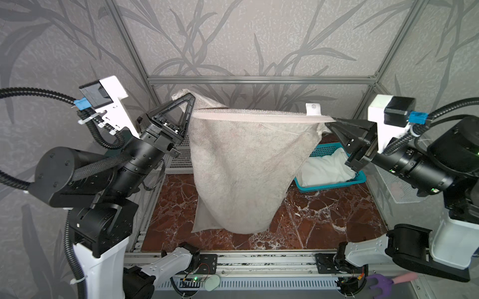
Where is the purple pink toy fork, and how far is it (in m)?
(385, 283), 0.717 m
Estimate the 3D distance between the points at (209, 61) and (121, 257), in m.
0.865
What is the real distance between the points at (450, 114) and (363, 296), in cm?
73.0
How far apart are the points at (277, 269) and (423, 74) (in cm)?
98.6
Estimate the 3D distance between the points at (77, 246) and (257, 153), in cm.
38.3
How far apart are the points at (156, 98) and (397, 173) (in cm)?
112.4
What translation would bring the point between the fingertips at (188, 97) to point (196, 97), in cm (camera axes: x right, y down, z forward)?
1.5, -0.1, 0.3
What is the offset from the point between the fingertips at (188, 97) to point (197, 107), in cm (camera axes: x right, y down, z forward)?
1.4, 1.5, 0.9
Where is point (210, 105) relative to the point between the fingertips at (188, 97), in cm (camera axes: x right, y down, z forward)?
3.6, 0.9, 2.3
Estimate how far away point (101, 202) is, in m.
0.265
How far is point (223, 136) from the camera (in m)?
0.452
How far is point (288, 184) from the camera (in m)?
0.577
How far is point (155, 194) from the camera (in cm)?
99.2
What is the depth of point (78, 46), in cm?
61.0
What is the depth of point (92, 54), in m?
0.658
